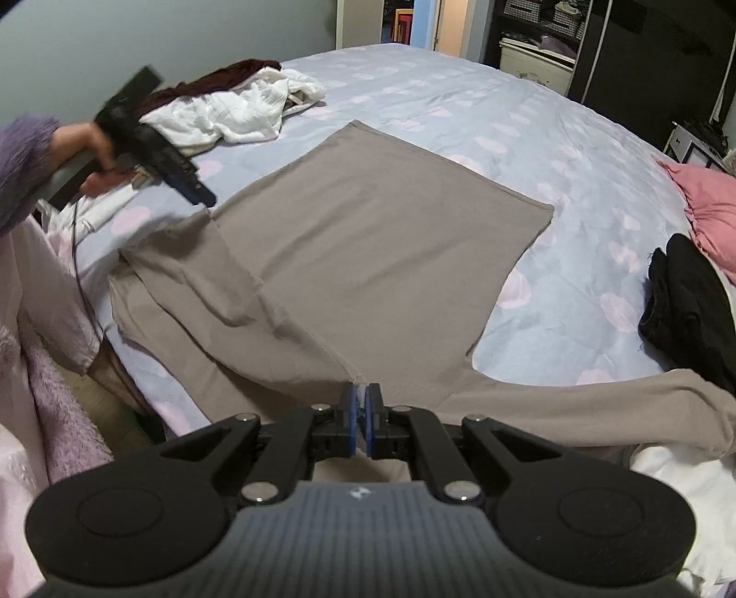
> What depth would a depth sensor at the camera report for the spot at x=381, y=123?
Options: 64.0 cm | 34.8 cm | 117.8 cm | 216.6 cm
64.0 cm
> Camera distance of the spot at x=547, y=67?
Options: 170.1 cm | 120.1 cm
170.1 cm
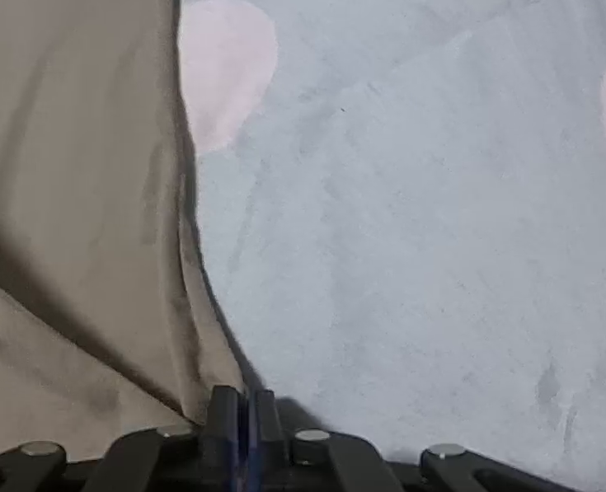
> What depth would a depth sensor at the camera report for the spot at x=358, y=316?
Options: 8.9 cm | 16.3 cm
16.3 cm
> Camera distance of the spot at x=478, y=320?
Options: 15.0 cm | 24.0 cm
15.0 cm
